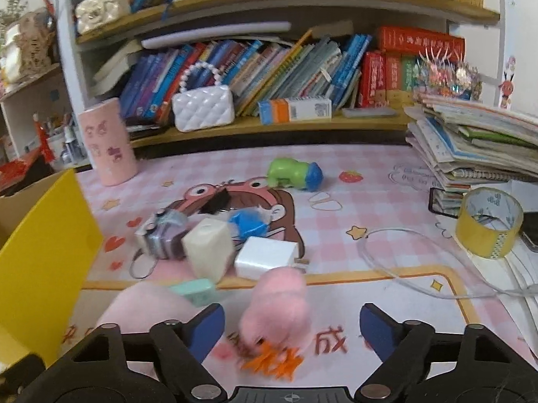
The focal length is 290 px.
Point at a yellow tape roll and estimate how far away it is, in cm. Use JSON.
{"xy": [489, 219], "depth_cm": 31.7}
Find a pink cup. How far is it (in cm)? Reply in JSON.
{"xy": [106, 137], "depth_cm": 42.0}
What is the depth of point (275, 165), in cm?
39.3
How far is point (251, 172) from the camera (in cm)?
46.3
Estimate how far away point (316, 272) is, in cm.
28.4
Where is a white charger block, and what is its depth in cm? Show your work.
Location: (260, 255)
Opposite edges: (237, 255), (294, 264)
Span in pixels = sqrt((294 - 237)^2 + (264 - 255)^2) = 58 px
Physical span: about 5.4 cm
Distance = focal length * physical span / span in pixels = 290 * 5.4 / 58 = 27.0 cm
